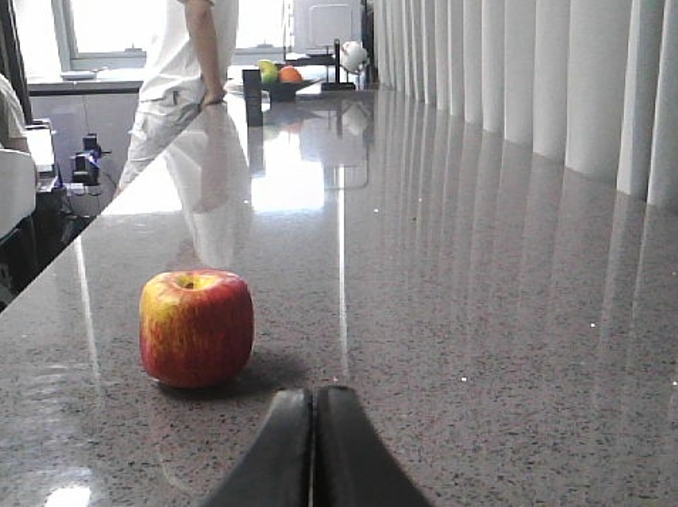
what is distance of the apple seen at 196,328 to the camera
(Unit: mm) Somewhere near 402 mm.
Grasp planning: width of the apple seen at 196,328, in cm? That'd be about 6.7 cm.
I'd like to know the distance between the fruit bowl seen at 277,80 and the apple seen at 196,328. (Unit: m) Around 2.098 m.
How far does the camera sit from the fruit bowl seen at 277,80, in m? Close to 2.391 m.
